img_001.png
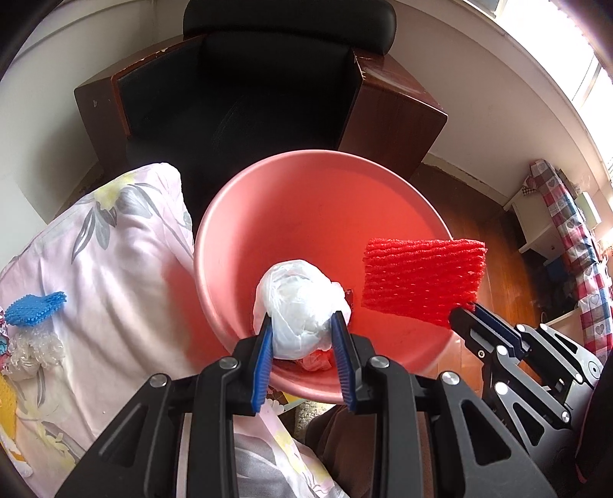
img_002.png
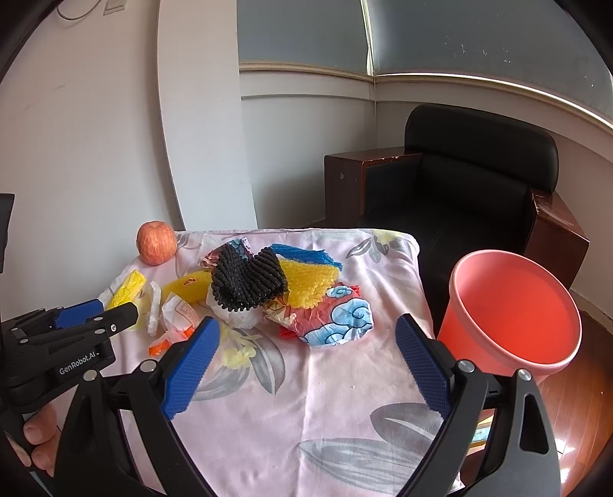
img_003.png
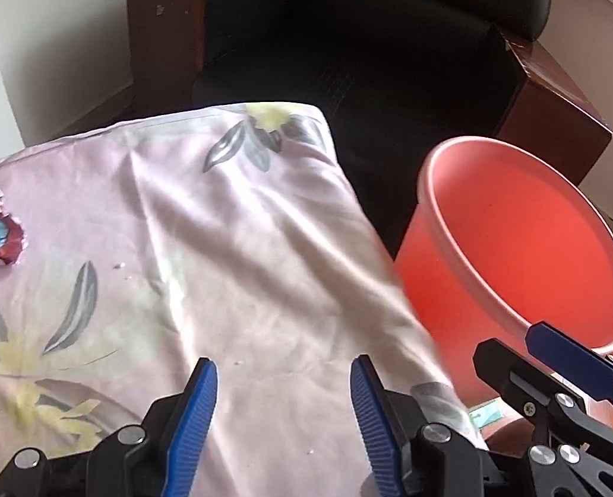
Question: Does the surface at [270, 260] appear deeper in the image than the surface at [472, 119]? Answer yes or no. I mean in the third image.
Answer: no

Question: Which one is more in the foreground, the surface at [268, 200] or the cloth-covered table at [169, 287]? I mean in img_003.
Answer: the cloth-covered table at [169, 287]

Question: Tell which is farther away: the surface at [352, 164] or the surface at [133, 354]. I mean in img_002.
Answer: the surface at [352, 164]

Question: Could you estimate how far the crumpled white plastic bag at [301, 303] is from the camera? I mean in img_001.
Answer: 11.3 cm

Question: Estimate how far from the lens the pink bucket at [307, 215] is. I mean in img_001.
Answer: 29.1 cm

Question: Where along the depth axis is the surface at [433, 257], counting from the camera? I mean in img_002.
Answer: 59.5 cm

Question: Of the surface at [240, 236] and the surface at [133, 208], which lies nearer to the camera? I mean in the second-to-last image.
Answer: the surface at [240, 236]

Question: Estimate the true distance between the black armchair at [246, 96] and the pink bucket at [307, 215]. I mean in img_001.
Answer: 54.7 cm

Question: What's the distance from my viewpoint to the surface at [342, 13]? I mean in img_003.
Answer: 83.1 cm

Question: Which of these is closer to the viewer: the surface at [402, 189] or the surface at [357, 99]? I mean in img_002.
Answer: the surface at [402, 189]

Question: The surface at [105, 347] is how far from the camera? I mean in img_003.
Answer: 17.5 cm

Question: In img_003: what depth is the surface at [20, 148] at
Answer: 57.8 cm

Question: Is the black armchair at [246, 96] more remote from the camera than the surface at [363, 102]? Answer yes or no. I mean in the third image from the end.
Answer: yes

